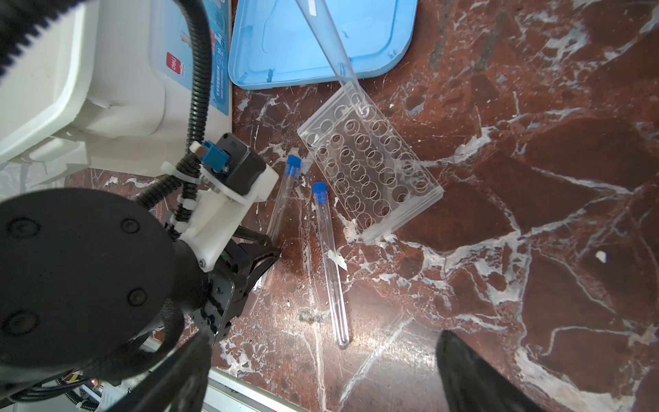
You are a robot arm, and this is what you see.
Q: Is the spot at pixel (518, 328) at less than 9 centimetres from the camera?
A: No.
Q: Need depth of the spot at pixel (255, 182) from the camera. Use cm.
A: About 17.9 centimetres.
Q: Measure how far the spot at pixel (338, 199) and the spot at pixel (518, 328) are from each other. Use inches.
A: About 7.2 inches.
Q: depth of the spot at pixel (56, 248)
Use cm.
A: About 7.9 centimetres.
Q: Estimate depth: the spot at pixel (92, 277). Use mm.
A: About 84 millimetres.
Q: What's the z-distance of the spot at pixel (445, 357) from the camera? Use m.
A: About 0.086 metres.
